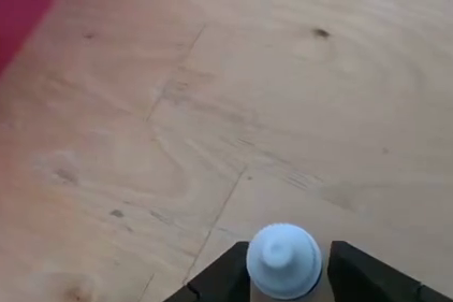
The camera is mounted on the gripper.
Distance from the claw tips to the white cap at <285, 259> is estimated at 0.017 metres.
